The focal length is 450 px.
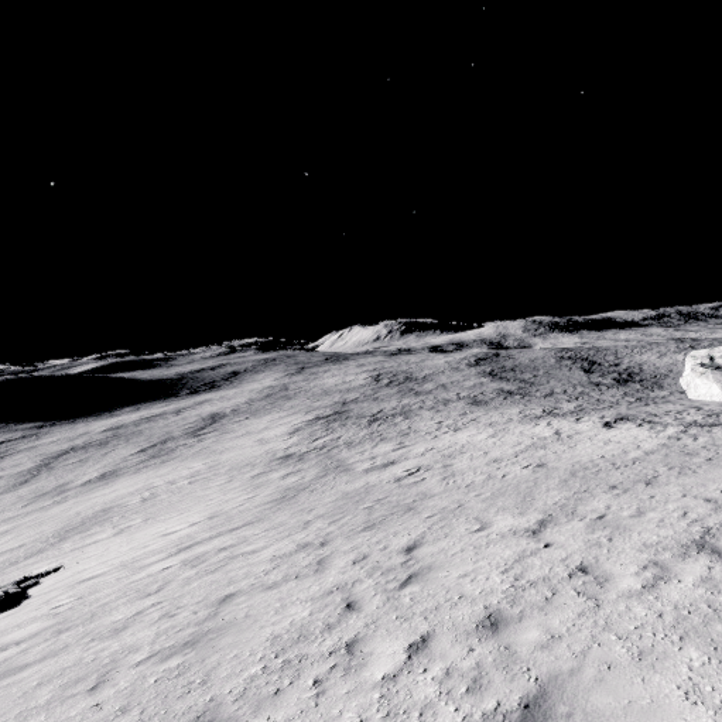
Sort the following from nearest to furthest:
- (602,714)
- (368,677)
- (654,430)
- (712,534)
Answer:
(602,714) → (368,677) → (712,534) → (654,430)

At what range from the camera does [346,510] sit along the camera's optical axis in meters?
15.4

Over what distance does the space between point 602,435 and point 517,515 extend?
43.2 feet

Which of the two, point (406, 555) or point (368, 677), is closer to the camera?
point (368, 677)

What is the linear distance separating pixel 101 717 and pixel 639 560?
8598 millimetres

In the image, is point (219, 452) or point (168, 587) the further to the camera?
point (219, 452)

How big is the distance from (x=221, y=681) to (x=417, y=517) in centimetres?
724

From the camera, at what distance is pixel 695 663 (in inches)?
188

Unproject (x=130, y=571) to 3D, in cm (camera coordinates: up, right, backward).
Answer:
(-651, -702, -1406)

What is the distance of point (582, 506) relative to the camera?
434 inches

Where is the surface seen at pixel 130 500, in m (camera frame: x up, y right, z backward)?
(-10.12, -16.36, -32.86)

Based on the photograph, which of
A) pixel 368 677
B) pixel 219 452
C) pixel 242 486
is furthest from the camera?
pixel 219 452

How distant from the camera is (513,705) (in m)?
4.77

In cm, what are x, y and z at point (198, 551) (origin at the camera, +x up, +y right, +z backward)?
(-603, -505, -1429)

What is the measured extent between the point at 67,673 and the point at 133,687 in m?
2.03

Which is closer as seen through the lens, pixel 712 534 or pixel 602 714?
pixel 602 714

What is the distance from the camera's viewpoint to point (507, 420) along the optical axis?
36.4m

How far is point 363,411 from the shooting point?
2169 inches

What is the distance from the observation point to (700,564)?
6946 mm

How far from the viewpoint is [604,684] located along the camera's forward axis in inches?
188

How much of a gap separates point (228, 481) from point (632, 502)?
26.1m

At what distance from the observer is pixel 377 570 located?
9.45 metres

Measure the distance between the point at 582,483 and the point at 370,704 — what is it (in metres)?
10.2
